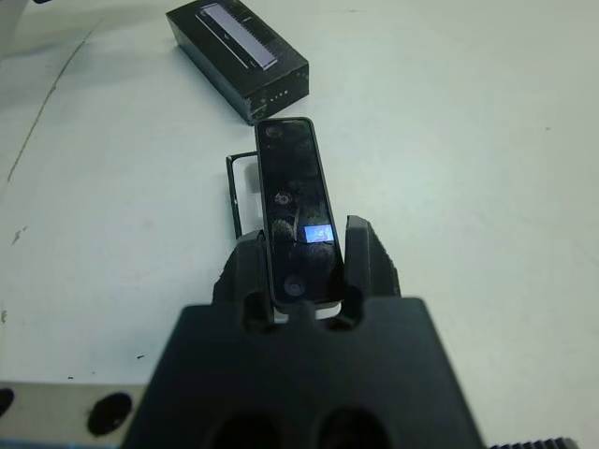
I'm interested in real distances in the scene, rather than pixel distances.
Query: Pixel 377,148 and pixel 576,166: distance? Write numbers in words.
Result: fourteen centimetres
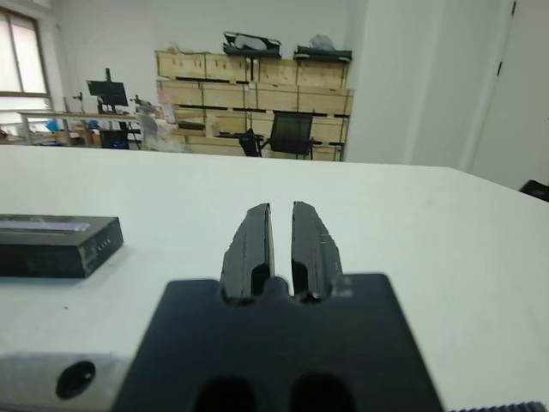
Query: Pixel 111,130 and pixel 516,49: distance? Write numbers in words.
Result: four hundred fifty-six centimetres
